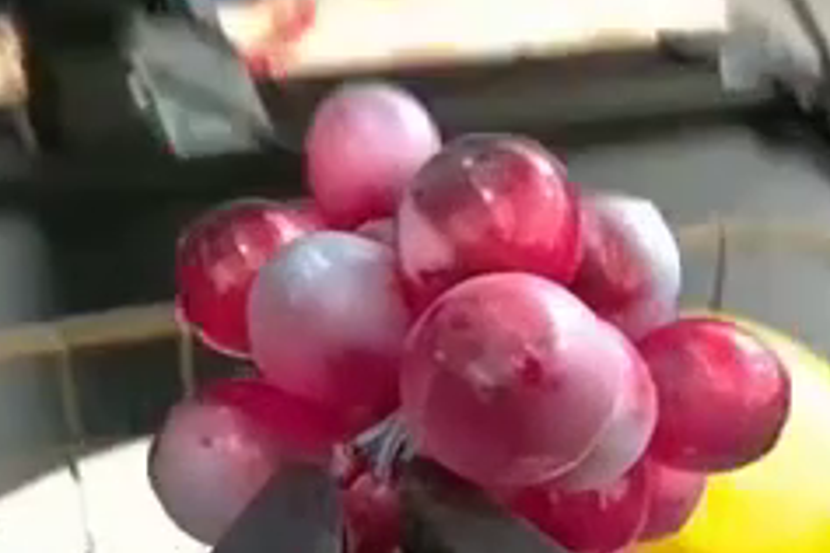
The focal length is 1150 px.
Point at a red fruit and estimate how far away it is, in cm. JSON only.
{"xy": [229, 243], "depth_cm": 13.1}
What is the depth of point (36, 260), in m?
0.487
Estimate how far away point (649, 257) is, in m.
0.124
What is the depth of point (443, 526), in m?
0.088
